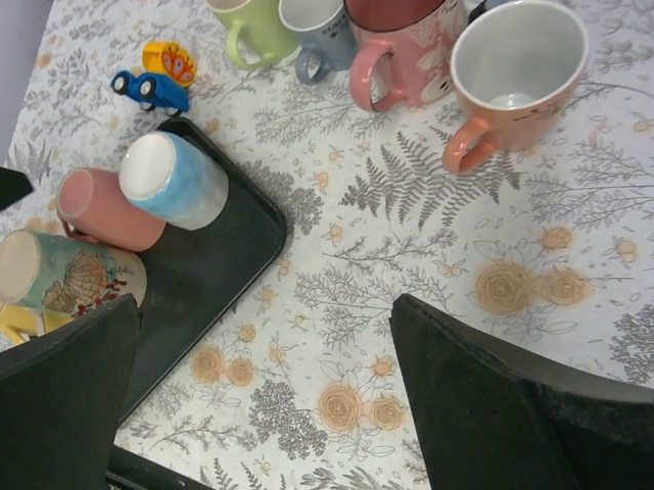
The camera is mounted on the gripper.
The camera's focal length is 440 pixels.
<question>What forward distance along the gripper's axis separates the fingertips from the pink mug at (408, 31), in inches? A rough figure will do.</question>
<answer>10</answer>
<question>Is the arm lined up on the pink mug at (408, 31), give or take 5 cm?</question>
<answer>no</answer>
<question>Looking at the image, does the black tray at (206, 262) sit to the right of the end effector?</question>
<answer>no</answer>
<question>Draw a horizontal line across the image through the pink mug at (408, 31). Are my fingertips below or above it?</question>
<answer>below</answer>
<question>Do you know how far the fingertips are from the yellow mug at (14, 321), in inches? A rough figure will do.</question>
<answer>17</answer>
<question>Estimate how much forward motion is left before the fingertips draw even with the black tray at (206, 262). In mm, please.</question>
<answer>222</answer>
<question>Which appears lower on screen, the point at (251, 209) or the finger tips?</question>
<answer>the finger tips</answer>
